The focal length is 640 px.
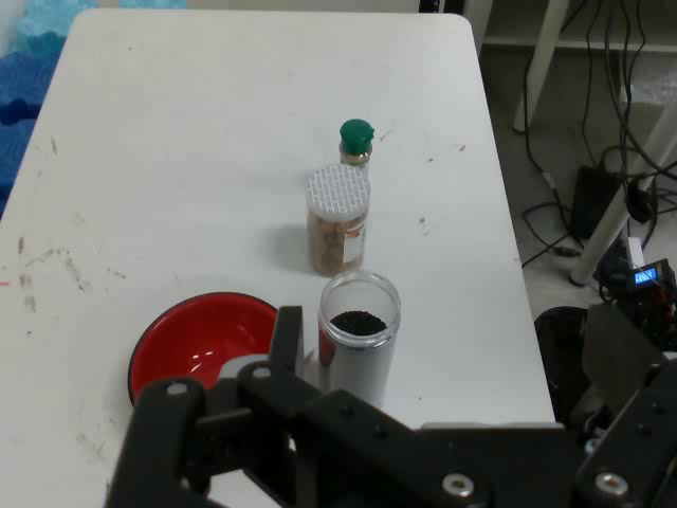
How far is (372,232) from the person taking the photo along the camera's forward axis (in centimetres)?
74.7

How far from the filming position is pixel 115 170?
2.600 ft

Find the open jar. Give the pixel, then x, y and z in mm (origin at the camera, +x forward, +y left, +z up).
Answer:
[358, 342], at (471, -14, -66)

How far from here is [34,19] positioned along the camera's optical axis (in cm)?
111.9

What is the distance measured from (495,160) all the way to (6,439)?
24.58 inches

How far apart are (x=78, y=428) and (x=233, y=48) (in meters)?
0.568

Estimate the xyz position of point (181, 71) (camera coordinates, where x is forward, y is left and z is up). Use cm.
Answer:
(89.8, 22.0, 25.4)

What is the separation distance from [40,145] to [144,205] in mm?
173

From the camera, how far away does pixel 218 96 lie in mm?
871

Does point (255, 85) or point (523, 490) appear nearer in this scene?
point (523, 490)

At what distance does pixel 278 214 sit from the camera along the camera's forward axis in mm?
760

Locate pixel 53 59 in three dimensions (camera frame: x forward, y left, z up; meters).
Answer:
(0.998, 0.442, 0.299)

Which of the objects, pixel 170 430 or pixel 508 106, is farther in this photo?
pixel 508 106

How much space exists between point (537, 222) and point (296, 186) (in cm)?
84.3

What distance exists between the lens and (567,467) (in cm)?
10.7

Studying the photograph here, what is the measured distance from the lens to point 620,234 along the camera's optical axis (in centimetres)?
142.2

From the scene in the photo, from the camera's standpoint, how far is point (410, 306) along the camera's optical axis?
0.692m

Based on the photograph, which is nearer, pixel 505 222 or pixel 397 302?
pixel 397 302
